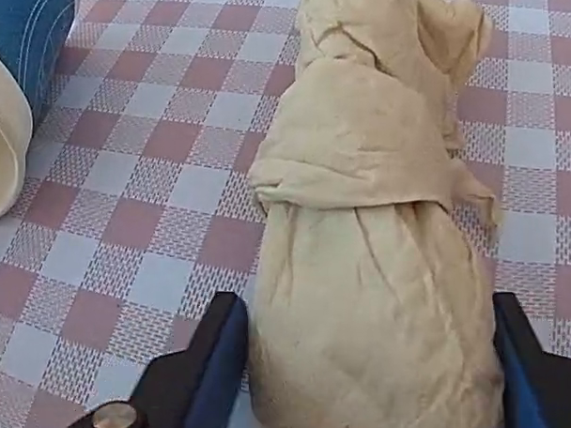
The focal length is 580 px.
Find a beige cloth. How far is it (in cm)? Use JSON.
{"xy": [372, 321], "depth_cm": 9.5}
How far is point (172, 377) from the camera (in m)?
0.08
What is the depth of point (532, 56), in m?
0.18
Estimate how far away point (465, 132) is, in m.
0.16
